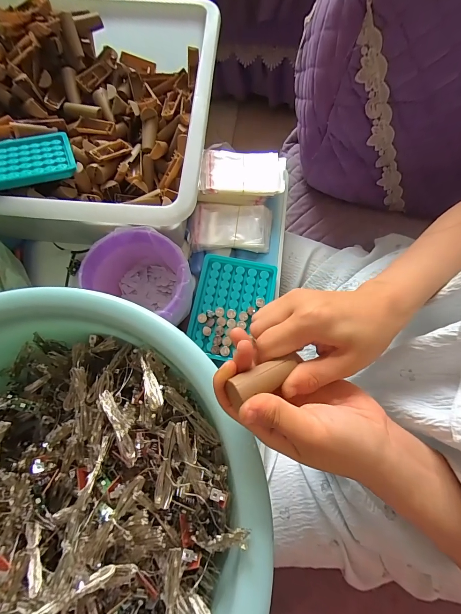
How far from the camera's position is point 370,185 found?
44.8 centimetres

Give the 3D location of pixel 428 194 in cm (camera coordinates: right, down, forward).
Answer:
(29.1, -16.5, 43.8)

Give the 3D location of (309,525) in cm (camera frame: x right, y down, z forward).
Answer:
(8.4, 23.1, 31.5)

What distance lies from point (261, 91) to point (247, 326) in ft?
3.49

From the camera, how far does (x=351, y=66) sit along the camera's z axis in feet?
1.09

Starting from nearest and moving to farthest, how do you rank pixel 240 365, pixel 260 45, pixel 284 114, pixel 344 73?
pixel 240 365 < pixel 344 73 < pixel 260 45 < pixel 284 114

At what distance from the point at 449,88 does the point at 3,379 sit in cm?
57.3

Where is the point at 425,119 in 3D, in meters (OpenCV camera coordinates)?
(0.231, -0.222, 0.353)

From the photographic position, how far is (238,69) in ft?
3.25

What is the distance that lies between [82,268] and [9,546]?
23.9cm

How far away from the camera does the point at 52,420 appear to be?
30.9 centimetres

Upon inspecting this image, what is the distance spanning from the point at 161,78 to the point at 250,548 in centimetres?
54.7

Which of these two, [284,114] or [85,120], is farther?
[284,114]

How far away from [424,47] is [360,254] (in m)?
0.23

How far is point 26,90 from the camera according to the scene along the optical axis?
363 millimetres

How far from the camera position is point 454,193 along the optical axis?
429mm

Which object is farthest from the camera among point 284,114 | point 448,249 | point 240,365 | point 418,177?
point 284,114

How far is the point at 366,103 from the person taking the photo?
0.35 m

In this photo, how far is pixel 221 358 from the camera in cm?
34.7

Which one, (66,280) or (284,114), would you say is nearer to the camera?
(66,280)

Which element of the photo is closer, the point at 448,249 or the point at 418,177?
the point at 448,249

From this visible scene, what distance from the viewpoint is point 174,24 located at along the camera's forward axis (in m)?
0.39

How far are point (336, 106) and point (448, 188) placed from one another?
0.665ft
